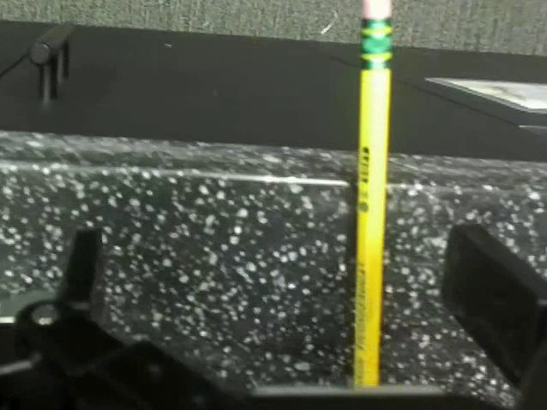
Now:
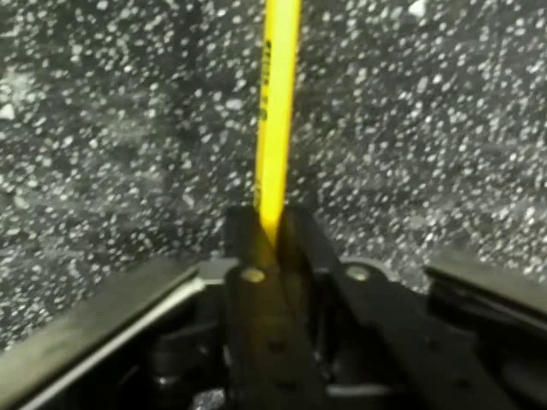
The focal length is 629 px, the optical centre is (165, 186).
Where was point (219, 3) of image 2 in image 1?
[290, 278]
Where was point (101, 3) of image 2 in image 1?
[183, 278]
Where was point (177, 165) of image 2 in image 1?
out of view
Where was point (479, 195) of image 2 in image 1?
out of view
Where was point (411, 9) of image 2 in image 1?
hidden
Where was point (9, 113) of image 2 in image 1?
hidden
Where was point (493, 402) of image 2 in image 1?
on the gripper
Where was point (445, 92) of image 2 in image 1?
hidden
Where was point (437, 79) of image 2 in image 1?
hidden
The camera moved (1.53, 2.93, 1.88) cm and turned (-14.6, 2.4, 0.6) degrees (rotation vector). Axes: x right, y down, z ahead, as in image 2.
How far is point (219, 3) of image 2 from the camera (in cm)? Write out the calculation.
In image 1: (290, 278)
Lens distortion: small
Corrected for the turn = (290, 278) rotated by (14.6, -2.4, -0.6) degrees = (262, 116)
Disparity in y = 116 - 3 = 113 px
Pixels from centre = 116 - 186 = -70 px
Depth = (focal length × move down - pixels from centre × move ahead) / disparity = (629 × 2.93 - (-70) × 1.88) / 113 = (1842.97 - (-131.6)) / 113 = 1974.57 / 113 = 17.5 cm
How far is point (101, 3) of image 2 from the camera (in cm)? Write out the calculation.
In image 1: (183, 278)
Lens distortion: small
Corrected for the turn = (183, 278) rotated by (14.6, -2.4, -0.6) degrees = (157, 117)
Disparity in y = 117 - 3 = 114 px
Pixels from centre = 117 - 186 = -69 px
Depth = (focal length × move down - pixels from centre × move ahead) / disparity = (629 × 2.93 - (-69) × 1.88) / 114 = (1842.97 - (-129.72)) / 114 = 1972.69 / 114 = 17.3 cm
